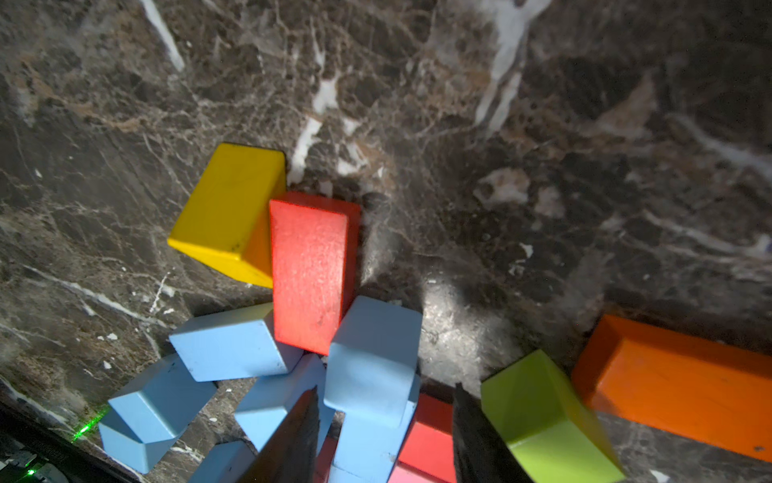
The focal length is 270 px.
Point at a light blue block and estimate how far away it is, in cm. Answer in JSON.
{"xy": [374, 349], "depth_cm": 9.1}
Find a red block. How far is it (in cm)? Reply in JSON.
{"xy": [315, 223], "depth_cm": 9.3}
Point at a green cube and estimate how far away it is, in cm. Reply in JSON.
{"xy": [553, 433], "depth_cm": 8.3}
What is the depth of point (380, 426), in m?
0.122
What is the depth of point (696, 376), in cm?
8.2
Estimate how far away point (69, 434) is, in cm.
23.7
